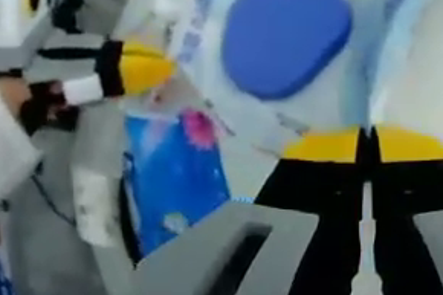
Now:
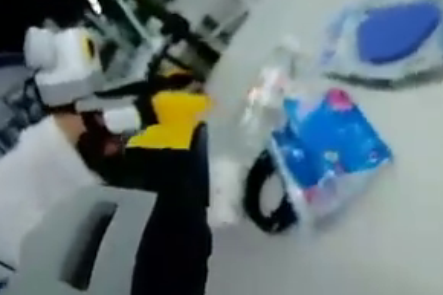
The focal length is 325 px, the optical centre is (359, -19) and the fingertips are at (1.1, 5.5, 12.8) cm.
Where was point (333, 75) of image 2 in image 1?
[191, 87]
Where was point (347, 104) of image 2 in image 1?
[206, 139]
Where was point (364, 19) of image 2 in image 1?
out of view
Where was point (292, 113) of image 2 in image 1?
[138, 142]
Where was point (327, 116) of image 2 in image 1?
[177, 160]
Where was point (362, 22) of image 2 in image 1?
out of view
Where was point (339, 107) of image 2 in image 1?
[196, 142]
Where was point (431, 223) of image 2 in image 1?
out of view
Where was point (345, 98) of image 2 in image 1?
[205, 127]
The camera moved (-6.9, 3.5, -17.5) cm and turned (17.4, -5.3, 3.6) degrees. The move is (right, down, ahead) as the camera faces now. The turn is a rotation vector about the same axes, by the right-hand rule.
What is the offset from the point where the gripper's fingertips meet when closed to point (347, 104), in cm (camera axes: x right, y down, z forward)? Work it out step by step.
Same point in image 1: (206, 139)
Lens distortion: too large to triangulate
Depth: about 32.3 cm
Right of the camera: about -1.3 cm
Down from the camera: about 13.0 cm
From the fingertips = (right, down, depth) - fingertips = (-1.3, 13.0, 32.3) - (1.1, 5.5, 12.8) = (-2.4, 7.5, 19.5) cm
Between the fingers? no
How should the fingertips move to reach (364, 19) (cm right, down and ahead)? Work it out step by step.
Same point in image 1: out of view, so can't triangulate
Depth: about 39.7 cm
Right of the camera = (x - centre x) * depth / focal length = (364 - 359) * 39.7 / 325 = 0.6 cm
Down from the camera = (y - centre y) * depth / focal length = (19 - (-19)) * 39.7 / 325 = 4.6 cm
From the fingertips = (right, down, depth) - fingertips = (0.6, 4.6, 39.7) - (1.1, 5.5, 12.8) = (-0.5, -0.9, 26.9) cm
Between the fingers? no
